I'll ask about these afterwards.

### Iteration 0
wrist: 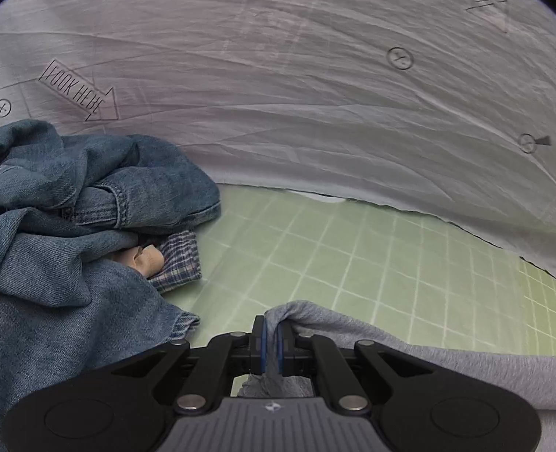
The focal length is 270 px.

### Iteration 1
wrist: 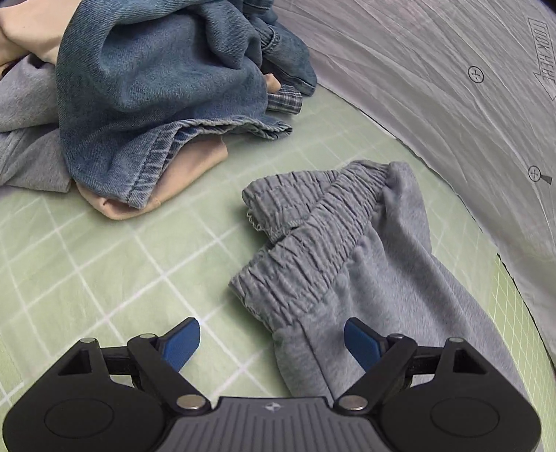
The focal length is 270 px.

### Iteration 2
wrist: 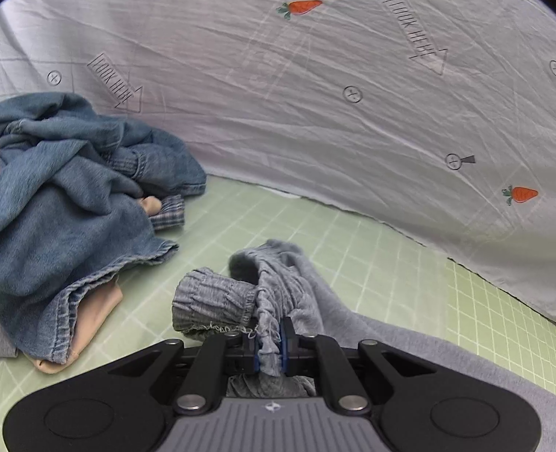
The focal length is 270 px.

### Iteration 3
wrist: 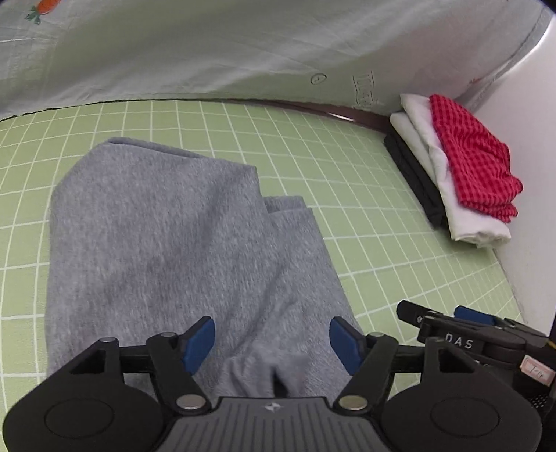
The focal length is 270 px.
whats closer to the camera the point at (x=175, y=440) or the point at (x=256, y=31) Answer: Of the point at (x=175, y=440) and the point at (x=256, y=31), the camera is closer to the point at (x=175, y=440).
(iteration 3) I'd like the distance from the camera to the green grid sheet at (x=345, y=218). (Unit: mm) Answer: The distance from the camera to the green grid sheet at (x=345, y=218) is 345 mm.
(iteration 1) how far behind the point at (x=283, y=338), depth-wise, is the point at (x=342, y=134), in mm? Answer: The distance from the camera to the point at (x=342, y=134) exceeds that to the point at (x=283, y=338) by 202 mm.
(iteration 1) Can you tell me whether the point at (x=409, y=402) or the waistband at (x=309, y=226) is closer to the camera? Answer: When the point at (x=409, y=402) and the waistband at (x=309, y=226) are compared by distance to the camera, the closer is the point at (x=409, y=402).
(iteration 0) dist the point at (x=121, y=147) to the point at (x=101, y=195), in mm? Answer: A string stretched from the point at (x=121, y=147) to the point at (x=101, y=195) would measure 89 mm.
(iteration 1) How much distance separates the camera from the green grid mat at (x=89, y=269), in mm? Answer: From the look of it, the green grid mat at (x=89, y=269) is 141 mm from the camera.
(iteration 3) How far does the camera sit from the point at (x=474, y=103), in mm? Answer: The camera depth at the point at (x=474, y=103) is 520 mm.
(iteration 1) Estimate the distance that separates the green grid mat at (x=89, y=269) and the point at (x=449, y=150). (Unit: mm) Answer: The real-world distance between the green grid mat at (x=89, y=269) and the point at (x=449, y=150) is approximately 501 mm.
